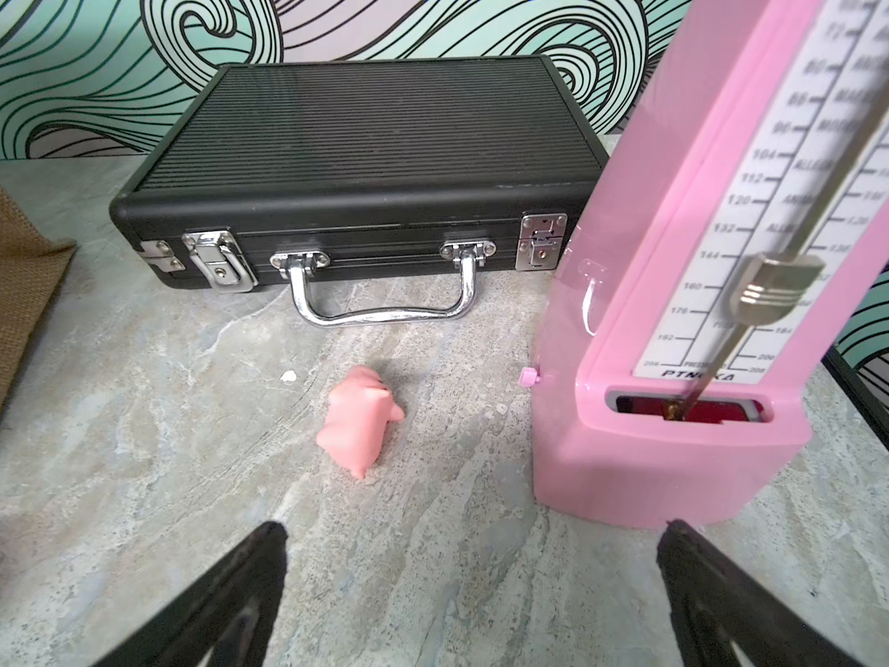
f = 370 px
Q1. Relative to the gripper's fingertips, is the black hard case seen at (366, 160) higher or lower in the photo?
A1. higher

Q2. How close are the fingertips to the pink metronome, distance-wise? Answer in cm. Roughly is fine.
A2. 12

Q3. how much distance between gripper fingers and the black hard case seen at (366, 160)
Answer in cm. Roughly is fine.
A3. 22

